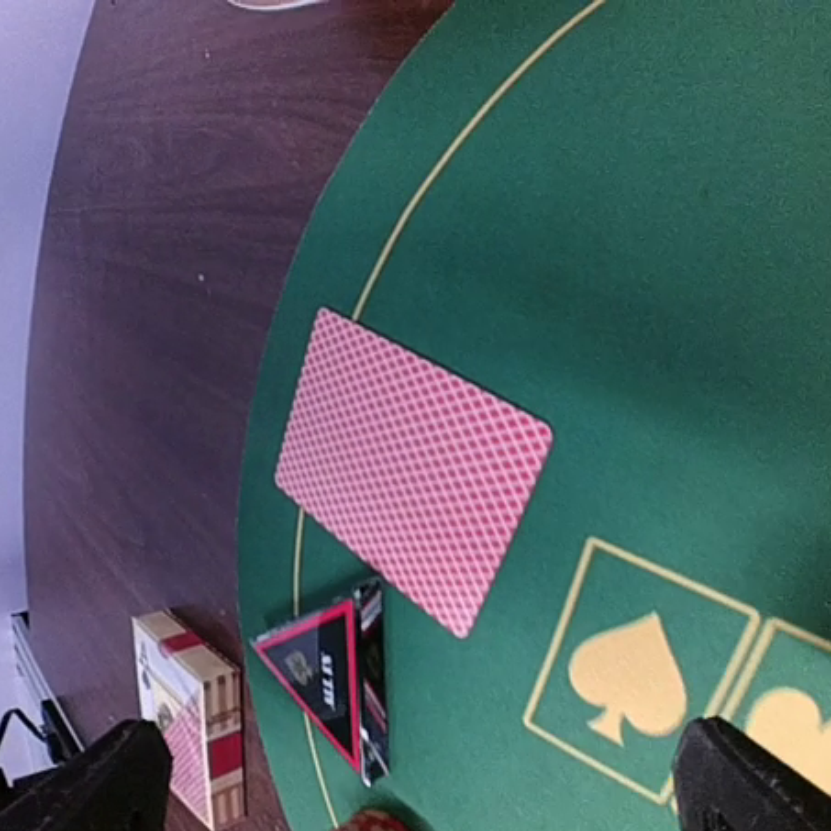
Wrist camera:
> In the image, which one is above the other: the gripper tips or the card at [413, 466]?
the card at [413, 466]
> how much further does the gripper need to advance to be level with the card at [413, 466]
8.9 cm
